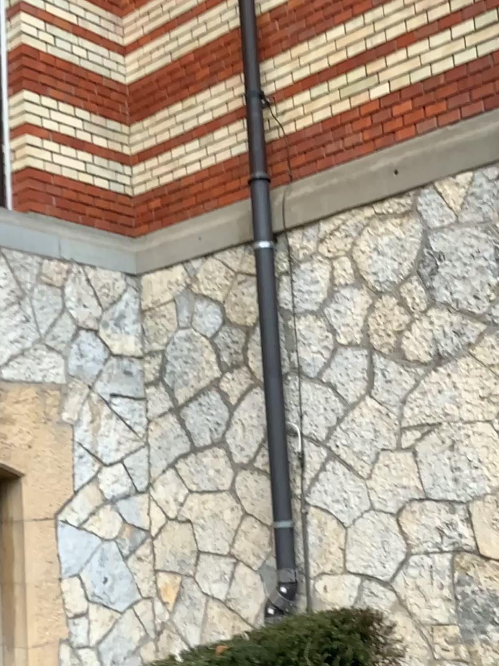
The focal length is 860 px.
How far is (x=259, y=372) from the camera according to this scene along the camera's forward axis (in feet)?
16.0

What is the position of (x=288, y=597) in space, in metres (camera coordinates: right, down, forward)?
(0.22, 1.50, 4.79)

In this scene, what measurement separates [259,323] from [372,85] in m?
1.45

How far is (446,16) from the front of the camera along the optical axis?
4.57m

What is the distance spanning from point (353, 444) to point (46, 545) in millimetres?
1847

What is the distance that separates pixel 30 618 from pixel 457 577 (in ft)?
7.82

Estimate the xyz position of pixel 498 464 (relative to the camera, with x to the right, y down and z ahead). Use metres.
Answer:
(1.18, 0.62, 4.02)

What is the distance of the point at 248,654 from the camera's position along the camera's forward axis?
10.0 ft

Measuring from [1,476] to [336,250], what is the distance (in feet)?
7.44

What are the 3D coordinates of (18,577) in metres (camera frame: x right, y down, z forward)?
(-1.30, 1.37, 4.77)

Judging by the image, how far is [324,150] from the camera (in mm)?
5005

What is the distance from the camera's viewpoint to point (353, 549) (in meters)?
4.49

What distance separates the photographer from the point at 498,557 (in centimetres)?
395

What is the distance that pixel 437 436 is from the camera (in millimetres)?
4254

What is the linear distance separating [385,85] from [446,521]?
2360mm

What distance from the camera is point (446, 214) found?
4338mm

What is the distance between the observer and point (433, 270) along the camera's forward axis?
4359mm
